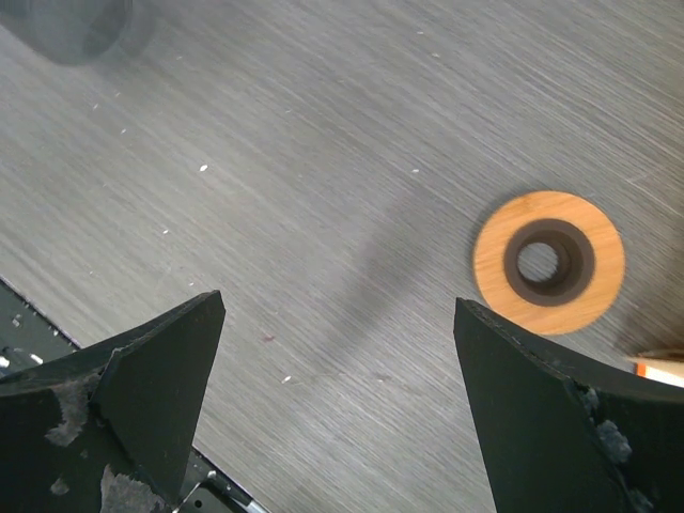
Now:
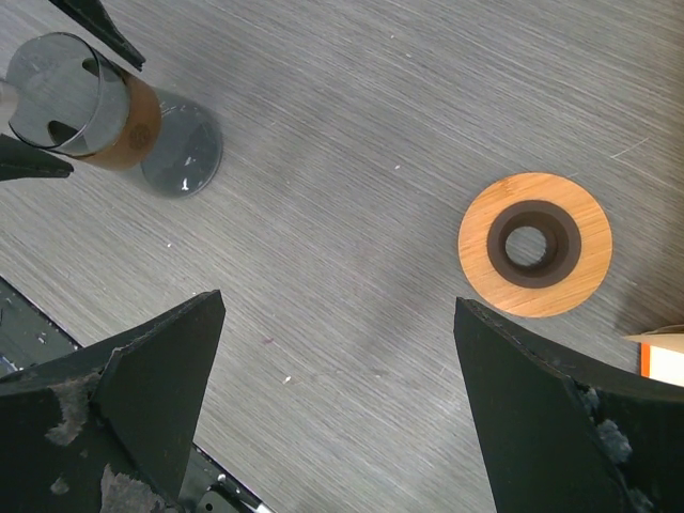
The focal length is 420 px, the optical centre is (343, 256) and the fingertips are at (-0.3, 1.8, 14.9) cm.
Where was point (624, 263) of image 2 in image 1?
[629, 286]
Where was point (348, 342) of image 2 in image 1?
[353, 345]
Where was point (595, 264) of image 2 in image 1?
[606, 287]
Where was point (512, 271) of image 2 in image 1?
[525, 287]
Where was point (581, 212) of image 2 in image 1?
[598, 234]
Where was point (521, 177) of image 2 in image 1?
[542, 195]
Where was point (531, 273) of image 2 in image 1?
[543, 290]
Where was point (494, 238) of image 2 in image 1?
[510, 254]
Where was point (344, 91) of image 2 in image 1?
[366, 85]
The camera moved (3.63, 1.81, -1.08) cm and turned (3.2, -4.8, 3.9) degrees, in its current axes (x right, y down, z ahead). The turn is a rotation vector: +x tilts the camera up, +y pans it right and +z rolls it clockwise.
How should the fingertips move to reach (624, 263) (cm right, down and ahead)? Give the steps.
Match in image 1: (629, 286)
Lens distortion: small
Without the rotation = (629, 286) rotated by (-3.2, 4.8, -3.9) degrees = (688, 290)
Disparity in x = 688 − 624 = 64 px
Pixels from centre = 688 − 343 = 345 px
Depth = (focal length × move right − pixels from centre × move ahead) / disparity = (420 × 3.63 − 345 × (-1.08)) / 64 = (1524.6 − (-372.6)) / 64 = 1897.2 / 64 = 29.6 cm
Right of the camera ≈ 20.1 cm
Down from the camera ≈ 0.5 cm
From the fingertips = (right, down, depth) − fingertips = (20.1, 0.5, 29.6) − (-0.3, 1.8, 14.9) = (20.4, -1.3, 14.7) cm
Between the fingers? no
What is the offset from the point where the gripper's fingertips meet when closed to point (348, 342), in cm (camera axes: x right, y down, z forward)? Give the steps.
Match in image 1: (353, 345)
Lens distortion: small
Without the rotation = (353, 345) rotated by (-3.2, 4.8, -3.9) degrees = (396, 368)
Disparity in x = 396 − 348 = 48 px
Pixels from centre = 396 − 343 = 53 px
Depth = (focal length × move right − pixels from centre × move ahead) / disparity = (420 × 3.63 − 53 × (-1.08)) / 48 = (1524.6 − (-57.24)) / 48 = 1581.84 / 48 = 33.0 cm
Right of the camera = (x − centre x) × depth / focal length = (348 − 343) × 33.0 / 420 = 0.4 cm
Down from the camera = (y − centre y) × depth / focal length = (342 − 256) × 33.0 / 420 = 6.8 cm
From the fingertips = (right, down, depth) − fingertips = (0.4, 6.8, 33.0) − (-0.3, 1.8, 14.9) = (0.7, 5.0, 18.1) cm
Between the fingers? no
